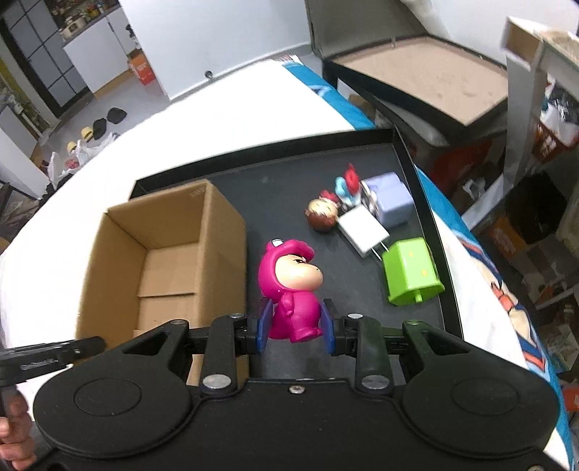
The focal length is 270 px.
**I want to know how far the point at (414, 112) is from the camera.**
15.7 in

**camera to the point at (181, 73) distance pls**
48.1 in

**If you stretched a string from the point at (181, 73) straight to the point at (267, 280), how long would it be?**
62.2 in

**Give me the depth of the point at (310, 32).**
51.0 in

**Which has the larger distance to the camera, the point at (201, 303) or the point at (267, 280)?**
the point at (201, 303)

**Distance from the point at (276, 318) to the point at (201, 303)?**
3.2 in

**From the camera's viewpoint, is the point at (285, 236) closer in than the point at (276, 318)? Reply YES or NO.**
NO

